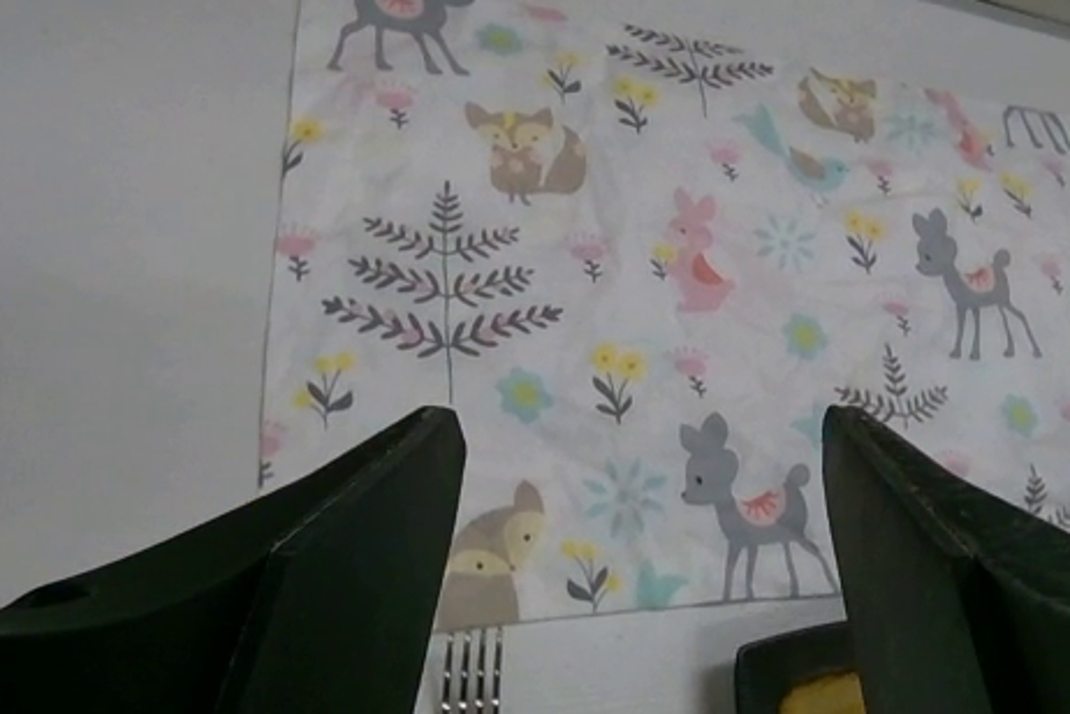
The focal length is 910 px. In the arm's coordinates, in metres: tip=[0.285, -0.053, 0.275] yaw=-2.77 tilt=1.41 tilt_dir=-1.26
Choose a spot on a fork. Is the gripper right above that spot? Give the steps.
Fork: at (471, 659)
Going straight down, the gripper lands at: (427, 662)
Error right in the image ≈ 0.017 m
Error up in the image ≈ 0.003 m
Image right, in the arm's axes = (cos(yaw), sin(yaw)) = (cos(-2.77), sin(-2.77)) = (-0.932, -0.363)
Image up, in the arm's axes = (-sin(yaw), cos(yaw)) = (0.363, -0.932)
Move = error right · image right + error up · image up = 0.017 · (-0.932, -0.363) + 0.003 · (0.363, -0.932) = (-0.015, -0.009) m
Goal = tip + move = (0.285, -0.053) + (-0.015, -0.009) = (0.270, -0.062) m
Distance to move = √((-0.015)² + (-0.009)²) = 0.017 m
Lined up (within 0.02 m)? 0.017 < 0.02, so yes
